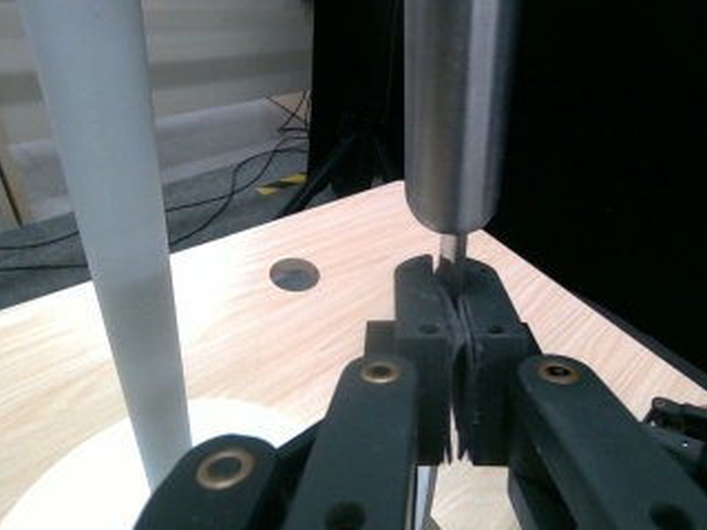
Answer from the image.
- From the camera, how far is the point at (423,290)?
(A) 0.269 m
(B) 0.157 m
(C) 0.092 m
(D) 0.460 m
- C
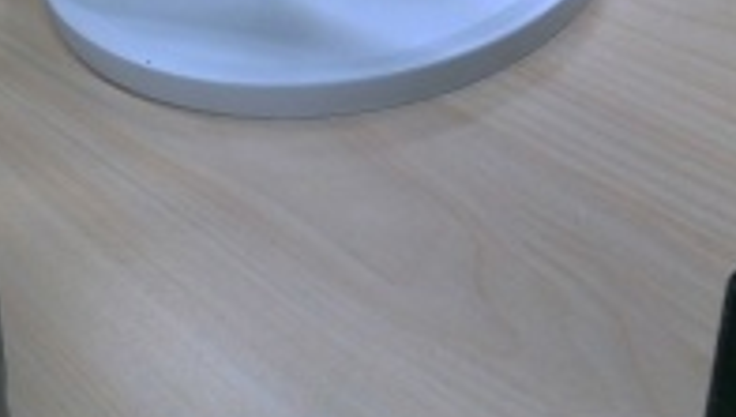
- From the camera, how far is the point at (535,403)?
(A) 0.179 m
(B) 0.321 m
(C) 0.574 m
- A
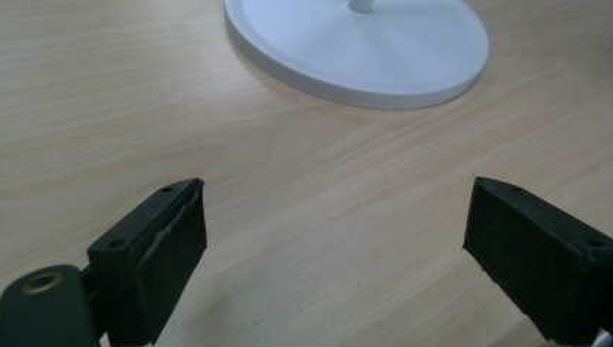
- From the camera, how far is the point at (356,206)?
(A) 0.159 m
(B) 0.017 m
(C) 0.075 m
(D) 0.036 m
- A
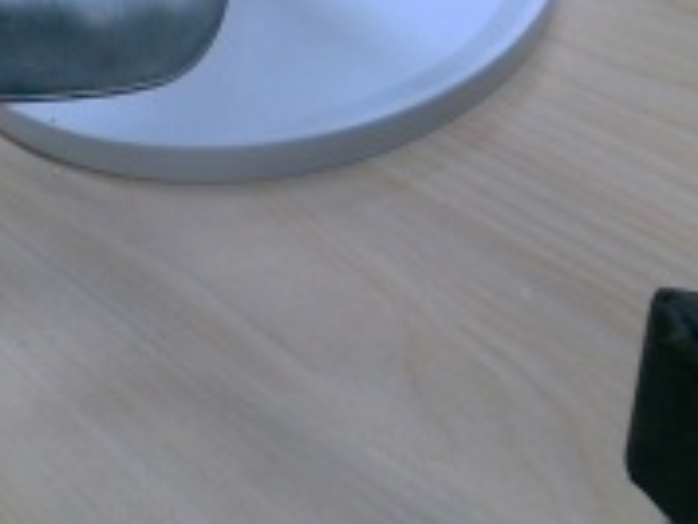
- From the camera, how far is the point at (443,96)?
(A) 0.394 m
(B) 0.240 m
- B
